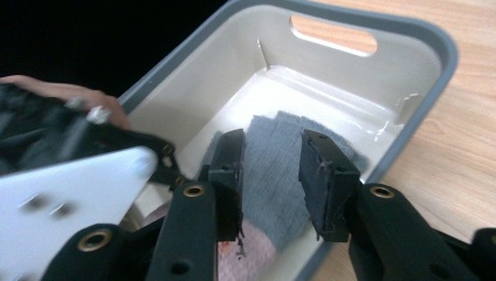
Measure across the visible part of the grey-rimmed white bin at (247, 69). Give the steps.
Physical size ≈ 21.8 cm
Opposite edges: (135, 85), (440, 93)
Size in the image = √((440 - 135)² + (93 - 85)²) = 305 px
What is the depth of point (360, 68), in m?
0.217
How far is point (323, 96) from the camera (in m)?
0.258
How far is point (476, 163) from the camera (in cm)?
19.0
